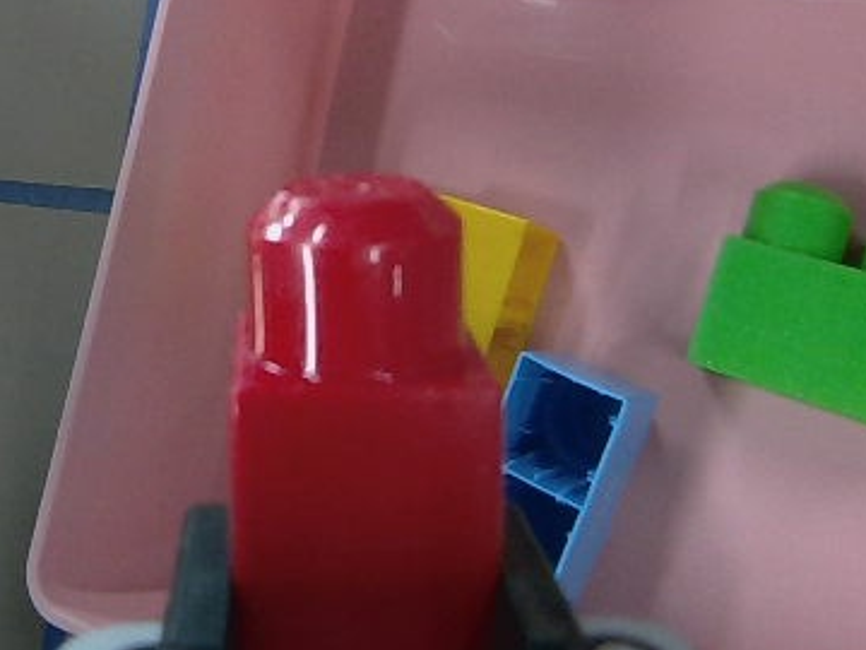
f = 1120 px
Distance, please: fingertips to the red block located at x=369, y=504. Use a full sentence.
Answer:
Right now, the red block located at x=369, y=504 is 29 millimetres from the gripper tips.
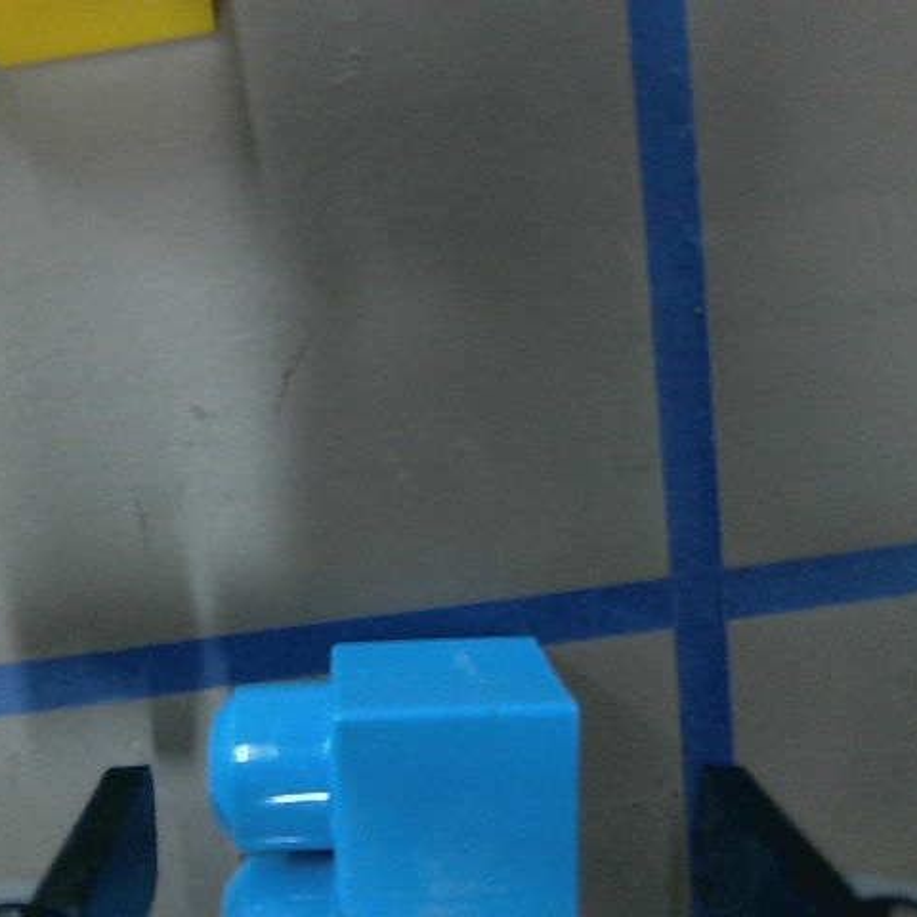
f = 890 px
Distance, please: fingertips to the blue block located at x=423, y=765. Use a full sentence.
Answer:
Right now, the blue block located at x=423, y=765 is 27 millimetres from the gripper tips.
